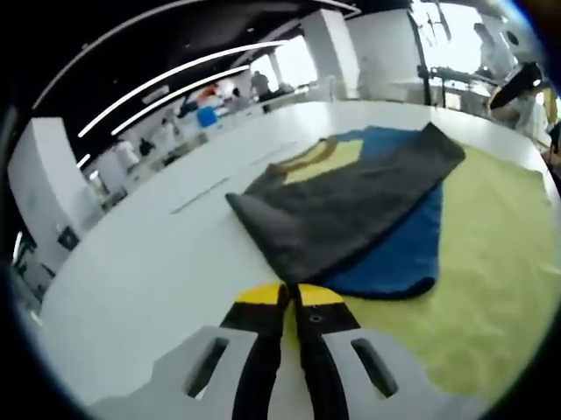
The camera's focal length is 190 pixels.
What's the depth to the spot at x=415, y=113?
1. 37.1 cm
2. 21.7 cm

1

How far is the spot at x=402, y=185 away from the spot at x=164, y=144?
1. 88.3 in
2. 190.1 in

1

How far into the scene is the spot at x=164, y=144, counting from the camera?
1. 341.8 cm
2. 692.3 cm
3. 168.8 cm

3

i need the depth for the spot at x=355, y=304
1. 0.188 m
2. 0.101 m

2

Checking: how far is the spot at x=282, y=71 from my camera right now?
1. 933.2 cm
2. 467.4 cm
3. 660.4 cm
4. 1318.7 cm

2

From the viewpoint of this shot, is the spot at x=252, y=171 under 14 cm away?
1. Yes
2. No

2

